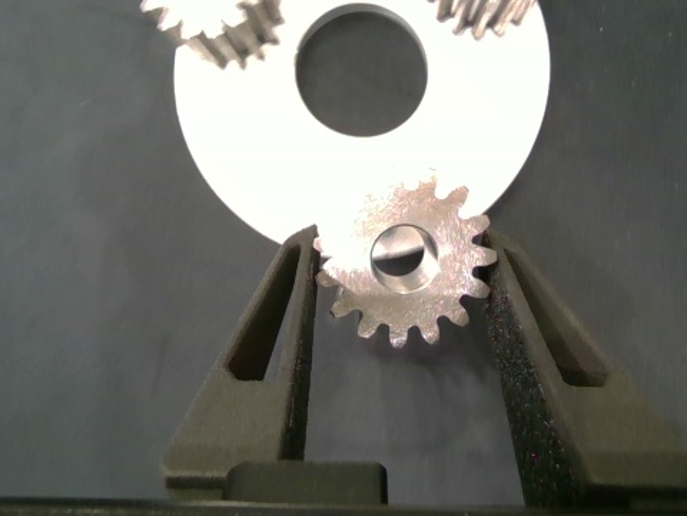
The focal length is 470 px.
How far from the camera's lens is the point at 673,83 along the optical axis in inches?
6.82

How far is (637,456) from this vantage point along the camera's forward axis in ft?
0.212

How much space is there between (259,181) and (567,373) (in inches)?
5.00

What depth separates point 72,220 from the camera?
0.186 metres

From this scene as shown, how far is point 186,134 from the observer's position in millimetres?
176

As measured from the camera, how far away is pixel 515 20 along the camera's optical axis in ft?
0.559

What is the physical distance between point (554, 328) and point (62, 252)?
0.596 ft

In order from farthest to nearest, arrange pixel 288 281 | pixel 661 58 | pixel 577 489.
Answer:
pixel 661 58 > pixel 288 281 > pixel 577 489

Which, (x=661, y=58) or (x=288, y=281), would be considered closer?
(x=288, y=281)

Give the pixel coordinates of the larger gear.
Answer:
(407, 265)

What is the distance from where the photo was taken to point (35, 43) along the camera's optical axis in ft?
0.611

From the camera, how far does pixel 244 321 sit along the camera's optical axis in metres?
0.088

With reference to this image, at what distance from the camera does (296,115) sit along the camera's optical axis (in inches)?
6.90

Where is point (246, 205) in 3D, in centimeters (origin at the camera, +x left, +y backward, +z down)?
(3.6, -17.6, -2.0)

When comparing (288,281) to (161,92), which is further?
(161,92)

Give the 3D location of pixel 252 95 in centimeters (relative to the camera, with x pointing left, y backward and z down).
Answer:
(3.4, -17.5, -6.1)

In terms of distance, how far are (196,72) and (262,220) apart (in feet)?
0.199

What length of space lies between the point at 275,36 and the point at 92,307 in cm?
12.7
